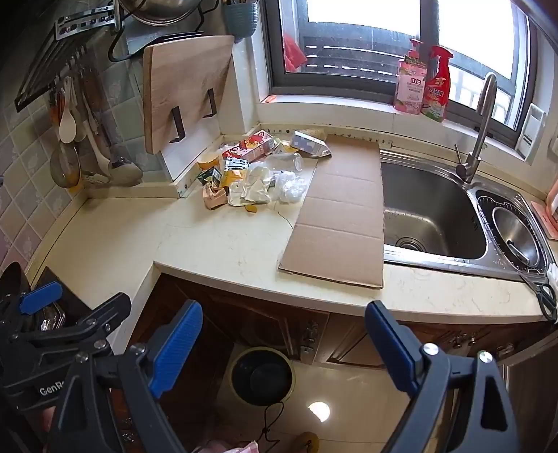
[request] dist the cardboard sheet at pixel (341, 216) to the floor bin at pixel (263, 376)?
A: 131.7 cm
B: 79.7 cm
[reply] B
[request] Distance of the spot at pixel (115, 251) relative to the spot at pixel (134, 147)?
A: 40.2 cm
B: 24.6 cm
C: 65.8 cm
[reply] B
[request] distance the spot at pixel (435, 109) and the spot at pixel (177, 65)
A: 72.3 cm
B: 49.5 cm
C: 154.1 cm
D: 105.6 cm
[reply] A
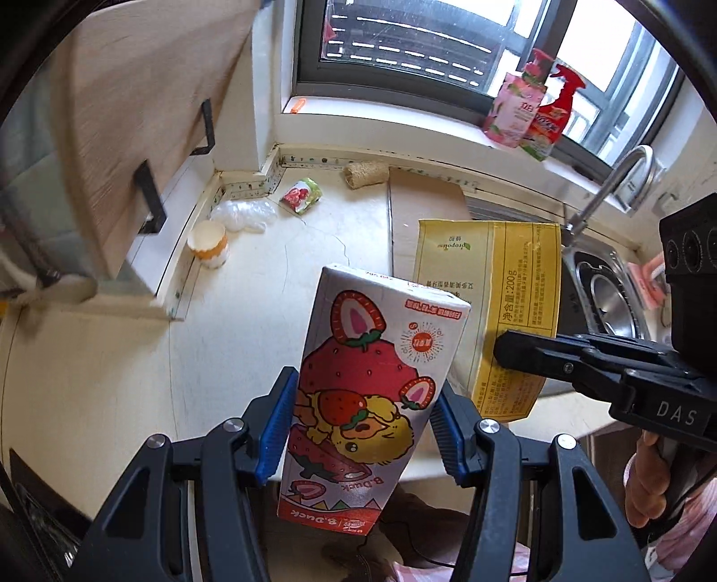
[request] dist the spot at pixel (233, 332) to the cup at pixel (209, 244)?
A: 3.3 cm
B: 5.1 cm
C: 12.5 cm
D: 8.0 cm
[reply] C
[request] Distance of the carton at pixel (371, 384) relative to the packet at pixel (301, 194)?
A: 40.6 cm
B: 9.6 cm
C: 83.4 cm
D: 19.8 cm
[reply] A
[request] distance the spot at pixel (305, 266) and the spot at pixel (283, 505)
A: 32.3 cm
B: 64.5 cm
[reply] A
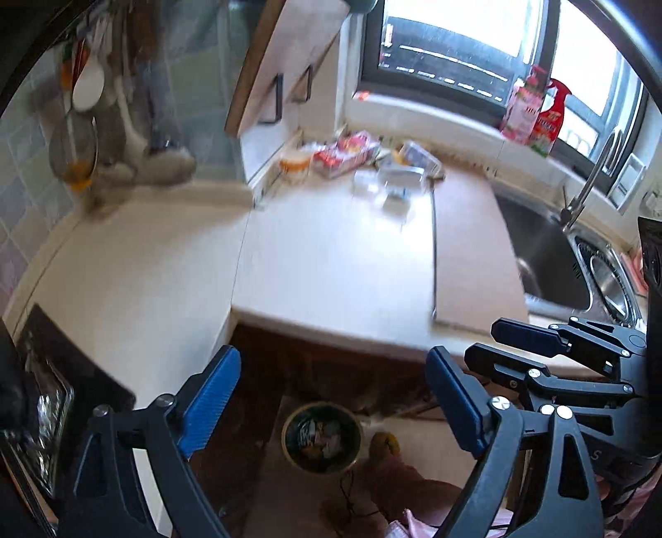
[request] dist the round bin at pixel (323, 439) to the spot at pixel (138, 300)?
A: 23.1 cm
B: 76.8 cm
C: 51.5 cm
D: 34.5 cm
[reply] B
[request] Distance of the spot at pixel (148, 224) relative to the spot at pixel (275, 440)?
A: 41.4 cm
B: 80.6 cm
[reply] B
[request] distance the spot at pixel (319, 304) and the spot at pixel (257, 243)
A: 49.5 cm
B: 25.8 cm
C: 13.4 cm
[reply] C
